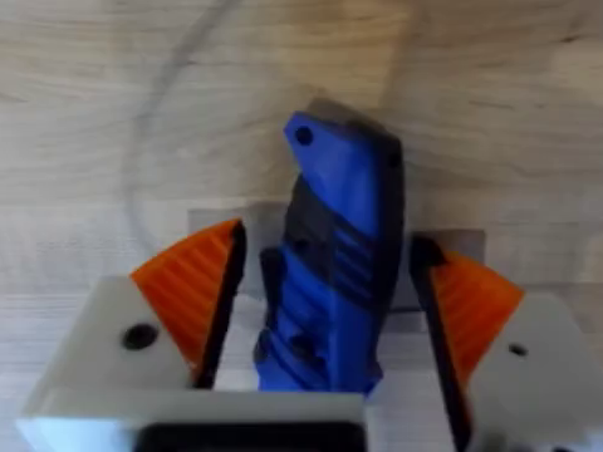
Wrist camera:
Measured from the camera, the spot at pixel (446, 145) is 18.8 cm away.
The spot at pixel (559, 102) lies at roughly 17.7 cm from the camera.
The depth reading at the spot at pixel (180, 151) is 20.2 cm.
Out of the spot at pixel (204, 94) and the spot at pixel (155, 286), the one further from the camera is the spot at pixel (204, 94).
